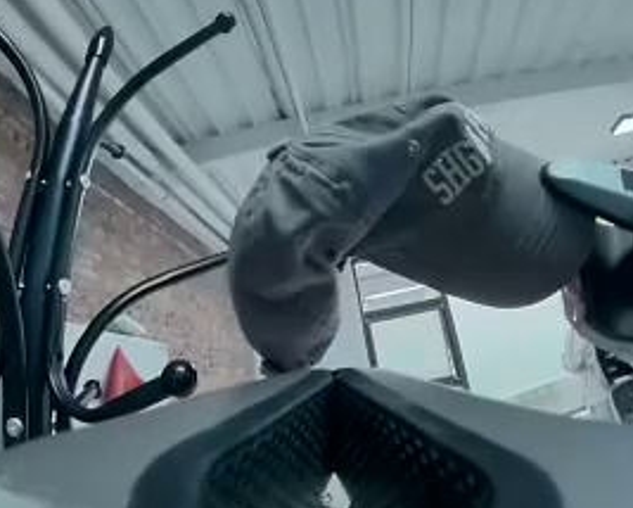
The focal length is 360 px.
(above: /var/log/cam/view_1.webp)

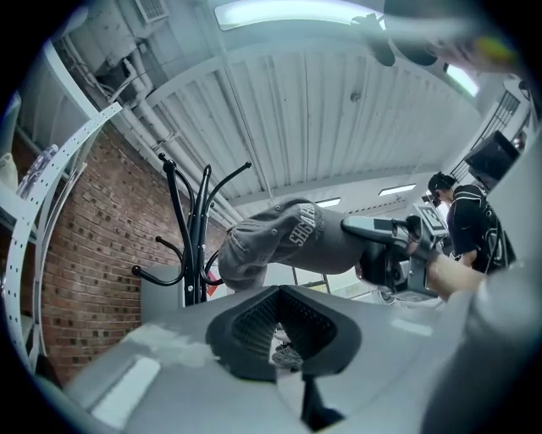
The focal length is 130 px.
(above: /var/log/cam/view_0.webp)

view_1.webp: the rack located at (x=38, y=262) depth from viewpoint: 0.23 meters
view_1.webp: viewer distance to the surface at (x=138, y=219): 2.03 meters
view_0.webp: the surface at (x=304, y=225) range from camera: 0.18 meters
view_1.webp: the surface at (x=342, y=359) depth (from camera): 3.61 meters
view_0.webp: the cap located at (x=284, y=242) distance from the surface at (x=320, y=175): 2.26 meters
